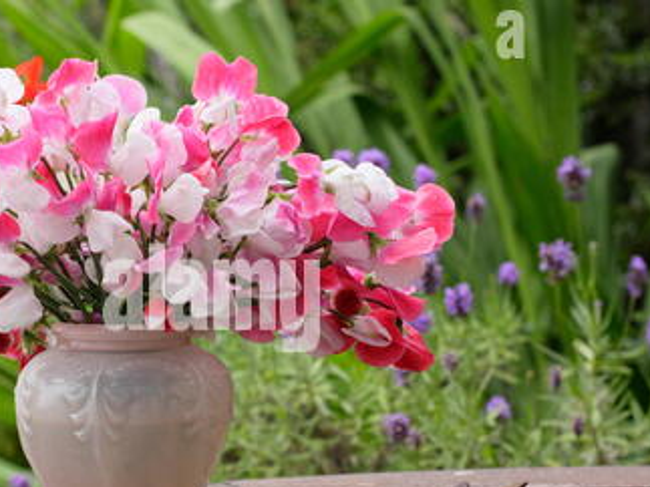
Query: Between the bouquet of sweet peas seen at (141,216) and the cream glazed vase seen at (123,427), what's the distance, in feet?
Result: 0.4
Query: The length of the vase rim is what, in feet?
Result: 0.3
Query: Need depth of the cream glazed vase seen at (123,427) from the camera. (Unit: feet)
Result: 4.1
